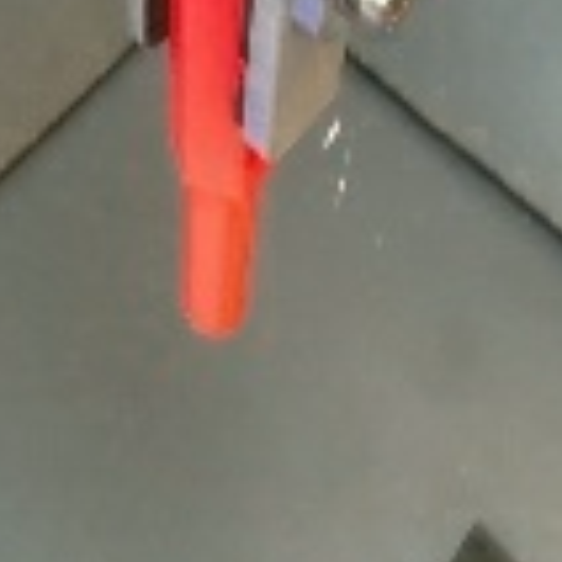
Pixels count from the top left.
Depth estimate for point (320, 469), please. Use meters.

0.401 meters.

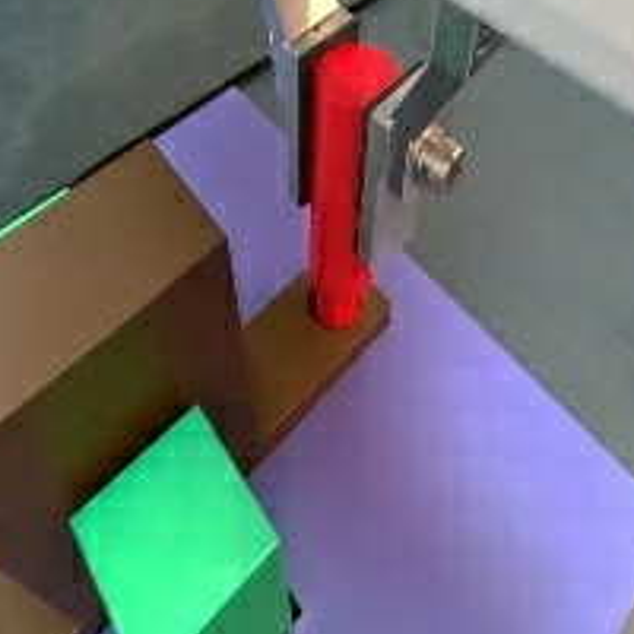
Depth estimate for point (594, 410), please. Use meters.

0.230 meters.

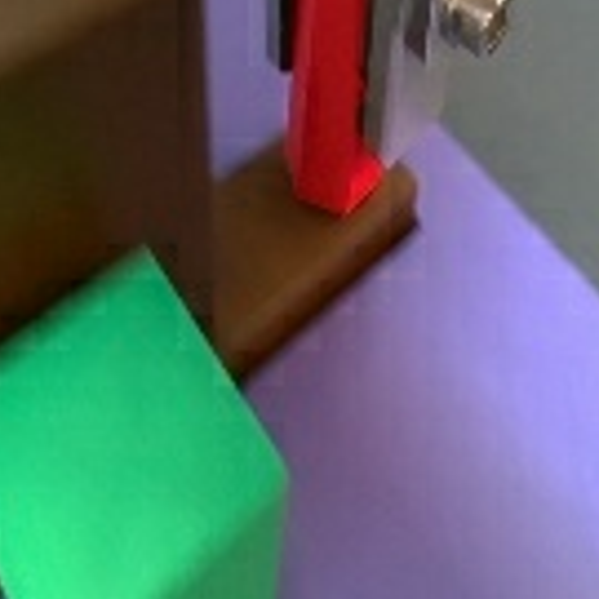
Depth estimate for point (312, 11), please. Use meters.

0.138 meters.

